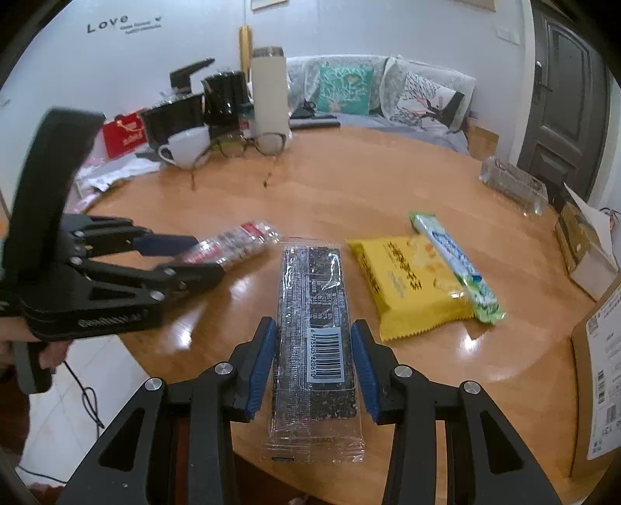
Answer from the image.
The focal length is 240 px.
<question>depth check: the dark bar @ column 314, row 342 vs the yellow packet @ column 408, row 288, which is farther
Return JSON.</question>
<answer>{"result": "yellow packet"}</answer>
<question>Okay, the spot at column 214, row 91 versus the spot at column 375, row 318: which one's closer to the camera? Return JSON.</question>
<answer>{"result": "spot at column 375, row 318"}</answer>
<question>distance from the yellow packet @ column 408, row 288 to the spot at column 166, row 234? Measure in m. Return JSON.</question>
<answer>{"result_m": 0.187}</answer>
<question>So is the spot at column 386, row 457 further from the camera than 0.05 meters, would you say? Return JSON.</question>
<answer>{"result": true}</answer>
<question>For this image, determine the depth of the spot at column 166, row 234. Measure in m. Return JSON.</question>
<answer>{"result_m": 0.169}</answer>
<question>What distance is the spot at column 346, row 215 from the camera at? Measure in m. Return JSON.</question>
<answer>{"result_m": 0.247}</answer>
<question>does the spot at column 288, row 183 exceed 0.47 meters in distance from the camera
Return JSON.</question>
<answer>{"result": false}</answer>
